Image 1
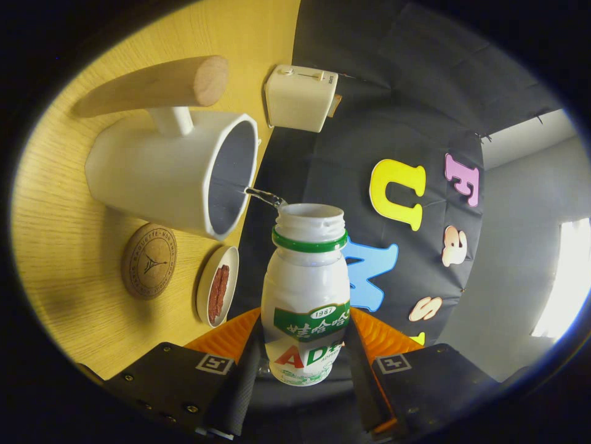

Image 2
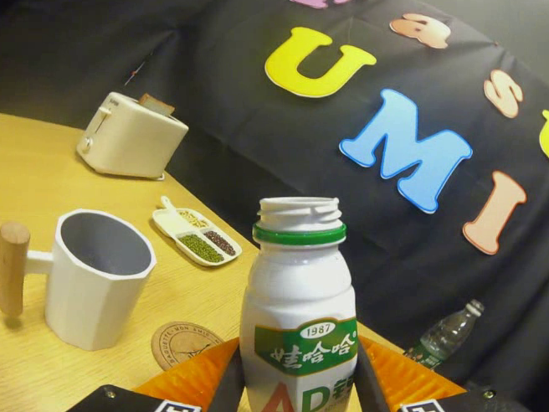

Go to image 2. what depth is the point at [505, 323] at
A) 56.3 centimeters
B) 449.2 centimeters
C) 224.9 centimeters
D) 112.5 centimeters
A)
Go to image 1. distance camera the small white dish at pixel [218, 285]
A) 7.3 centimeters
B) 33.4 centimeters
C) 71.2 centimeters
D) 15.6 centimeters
B)
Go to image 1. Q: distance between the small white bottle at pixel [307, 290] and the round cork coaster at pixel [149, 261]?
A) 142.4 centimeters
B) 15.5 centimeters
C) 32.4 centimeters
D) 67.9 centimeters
B)
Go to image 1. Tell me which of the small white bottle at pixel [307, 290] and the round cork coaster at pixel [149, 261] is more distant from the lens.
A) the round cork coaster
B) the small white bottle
A)
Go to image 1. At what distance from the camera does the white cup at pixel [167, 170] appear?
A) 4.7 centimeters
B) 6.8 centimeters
B)
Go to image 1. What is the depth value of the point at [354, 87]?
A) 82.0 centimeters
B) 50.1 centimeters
A)
